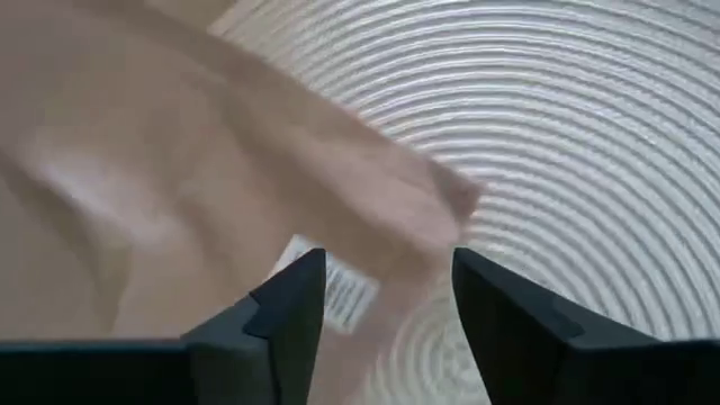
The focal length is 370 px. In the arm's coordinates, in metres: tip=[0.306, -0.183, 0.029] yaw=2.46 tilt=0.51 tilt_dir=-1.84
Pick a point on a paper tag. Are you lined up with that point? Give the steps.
Paper tag: pixel (351, 287)
Going straight down, the gripper lands at: (406, 258)
Gap right in the picture ≈ -0.022 m
Gap up in the picture ≈ -0.011 m
Picture right, in the arm's axes = (cos(yaw), sin(yaw)) = (cos(2.46), sin(2.46)) = (-0.777, 0.630)
Picture up, in the arm's axes = (-sin(yaw), cos(yaw)) = (-0.630, -0.777)
Move = gap right × picture right + gap up × picture up = -0.022 × (-0.777, 0.630) + (-0.011) × (-0.630, -0.777) = (0.024, -0.005) m
New position = tip + move = (0.306, -0.183) + (0.024, -0.005) = (0.330, -0.188) m
Length of the move = √(0.024² + (-0.005)²) = 0.025 m
Lined up (within 0.02 m)? 0.025 ≥ 0.02, so no
